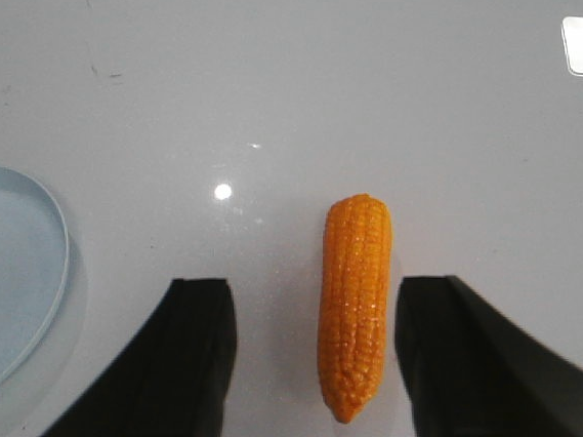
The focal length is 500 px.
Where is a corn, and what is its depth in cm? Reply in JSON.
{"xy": [358, 231], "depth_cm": 31.1}
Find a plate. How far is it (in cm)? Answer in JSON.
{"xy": [23, 231], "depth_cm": 36.7}
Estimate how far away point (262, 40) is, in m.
0.465
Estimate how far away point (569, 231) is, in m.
0.356
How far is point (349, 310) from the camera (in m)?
0.288
